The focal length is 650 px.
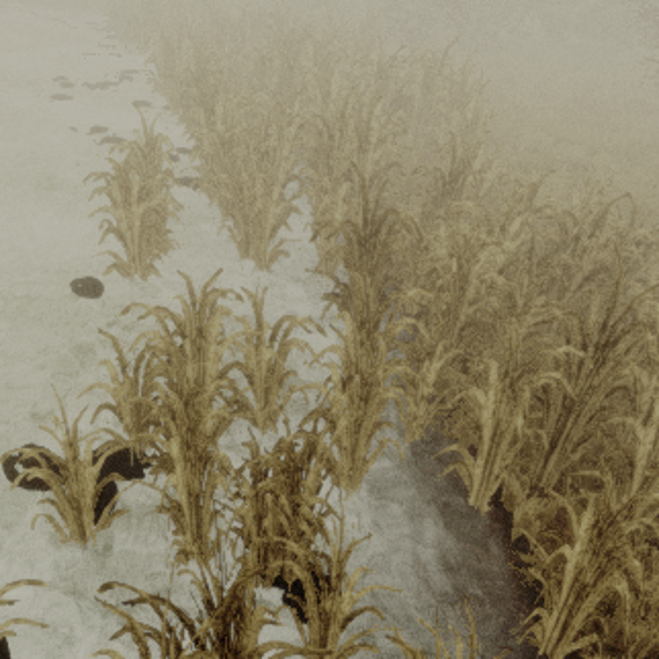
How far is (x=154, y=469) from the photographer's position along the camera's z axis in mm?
4466

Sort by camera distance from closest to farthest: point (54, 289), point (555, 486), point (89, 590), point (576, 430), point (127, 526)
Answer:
point (89, 590)
point (127, 526)
point (576, 430)
point (555, 486)
point (54, 289)

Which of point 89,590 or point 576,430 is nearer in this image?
point 89,590

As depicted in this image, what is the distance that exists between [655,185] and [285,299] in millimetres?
7385

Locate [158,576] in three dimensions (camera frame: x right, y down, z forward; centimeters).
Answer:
(-125, 174, 479)

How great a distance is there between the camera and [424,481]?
227 inches

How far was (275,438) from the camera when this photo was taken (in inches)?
237

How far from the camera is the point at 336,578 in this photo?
3.81 metres

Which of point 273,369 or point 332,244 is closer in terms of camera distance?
point 273,369

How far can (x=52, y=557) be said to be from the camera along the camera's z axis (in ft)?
15.8

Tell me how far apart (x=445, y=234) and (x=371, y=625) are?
3.49 m

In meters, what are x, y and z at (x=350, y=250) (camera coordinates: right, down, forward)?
(0.18, -0.76, 6.21)

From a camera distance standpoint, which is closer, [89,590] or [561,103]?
[89,590]

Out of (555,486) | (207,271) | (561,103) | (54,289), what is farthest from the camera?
(561,103)

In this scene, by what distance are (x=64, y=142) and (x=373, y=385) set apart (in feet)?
30.7

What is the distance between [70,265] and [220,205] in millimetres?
2228

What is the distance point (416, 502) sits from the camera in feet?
18.3

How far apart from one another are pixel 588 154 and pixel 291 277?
8096 mm

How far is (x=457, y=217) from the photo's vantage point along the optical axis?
6.97m

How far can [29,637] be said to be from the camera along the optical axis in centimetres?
434

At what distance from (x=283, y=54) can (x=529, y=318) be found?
280 inches

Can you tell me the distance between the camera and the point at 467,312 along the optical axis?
6.35 meters

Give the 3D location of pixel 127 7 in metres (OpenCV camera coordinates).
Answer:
(-5.32, -8.56, 15.94)
